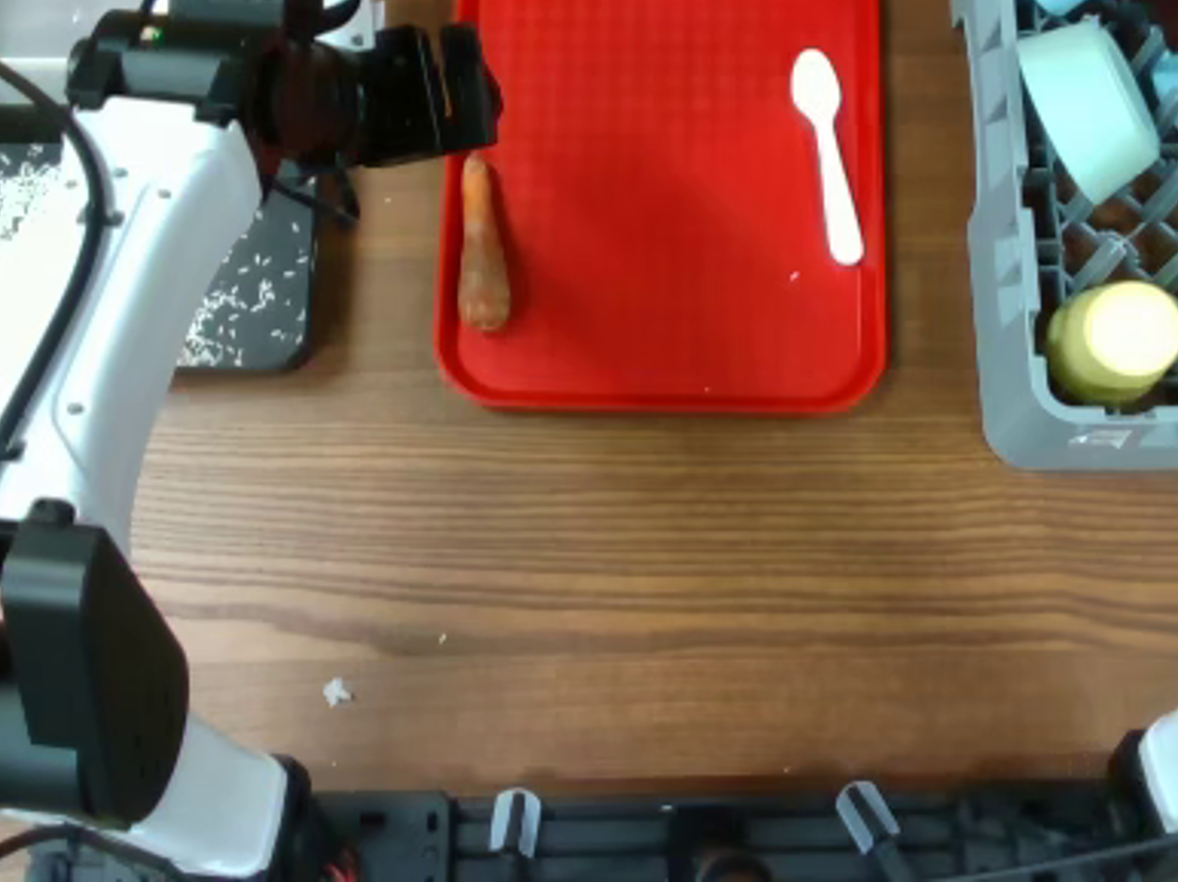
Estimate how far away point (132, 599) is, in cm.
44.2
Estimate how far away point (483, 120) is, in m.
0.72
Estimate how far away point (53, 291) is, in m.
0.47
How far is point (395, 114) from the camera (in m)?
0.71
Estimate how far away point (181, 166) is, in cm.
51.1
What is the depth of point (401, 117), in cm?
71.4
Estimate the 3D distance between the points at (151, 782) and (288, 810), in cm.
23.4
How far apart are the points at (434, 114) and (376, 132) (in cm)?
3.1
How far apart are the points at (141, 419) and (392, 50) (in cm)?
28.9
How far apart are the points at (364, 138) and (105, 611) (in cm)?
33.4
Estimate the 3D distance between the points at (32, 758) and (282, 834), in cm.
26.2
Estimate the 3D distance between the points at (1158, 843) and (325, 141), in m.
0.53
